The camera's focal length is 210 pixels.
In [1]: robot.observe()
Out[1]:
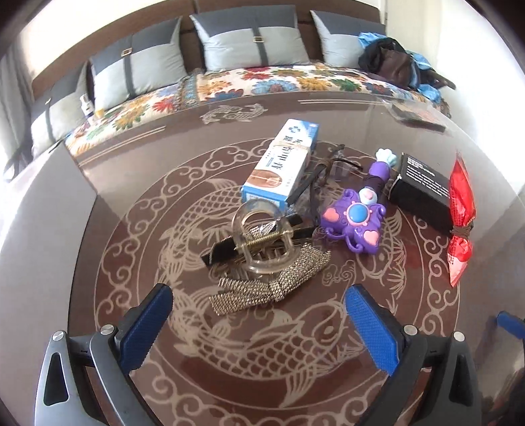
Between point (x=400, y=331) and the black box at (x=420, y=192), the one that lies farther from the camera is the black box at (x=420, y=192).
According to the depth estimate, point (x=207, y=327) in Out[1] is 124mm from the camera.
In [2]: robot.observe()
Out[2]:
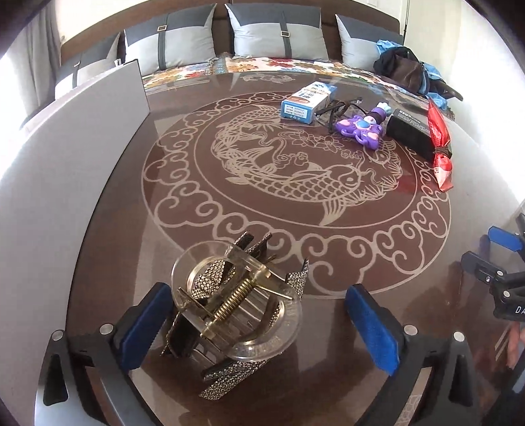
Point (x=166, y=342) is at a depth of 90mm.
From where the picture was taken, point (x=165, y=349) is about 86mm away.
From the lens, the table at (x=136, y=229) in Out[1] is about 181mm away.
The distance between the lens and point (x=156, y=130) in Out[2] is 233mm.
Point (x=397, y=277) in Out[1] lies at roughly 137mm from the camera.
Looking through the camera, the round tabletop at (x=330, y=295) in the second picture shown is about 111mm away.
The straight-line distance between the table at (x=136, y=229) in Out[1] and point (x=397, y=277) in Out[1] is 247mm.
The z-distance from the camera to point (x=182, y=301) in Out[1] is 136mm.
